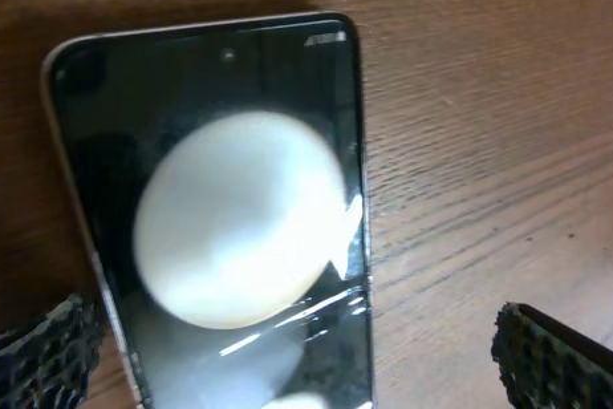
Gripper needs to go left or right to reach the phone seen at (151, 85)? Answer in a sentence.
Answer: It's left for the phone.
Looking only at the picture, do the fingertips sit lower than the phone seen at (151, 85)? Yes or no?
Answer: Yes.
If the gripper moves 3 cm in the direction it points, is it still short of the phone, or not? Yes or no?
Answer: No
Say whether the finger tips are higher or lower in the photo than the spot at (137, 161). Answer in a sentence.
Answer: The finger tips are lower in the photo.
